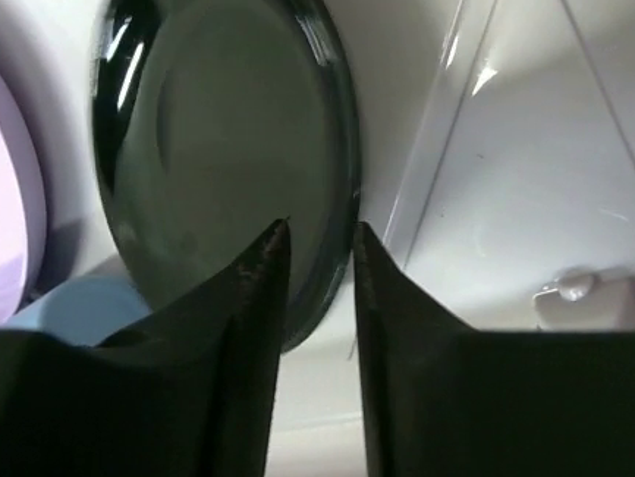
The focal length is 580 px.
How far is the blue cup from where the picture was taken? Approx. 25 centimeters
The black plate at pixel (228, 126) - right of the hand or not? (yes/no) No
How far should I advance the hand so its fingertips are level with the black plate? Approx. 6 centimeters
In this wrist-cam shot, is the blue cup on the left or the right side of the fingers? Left
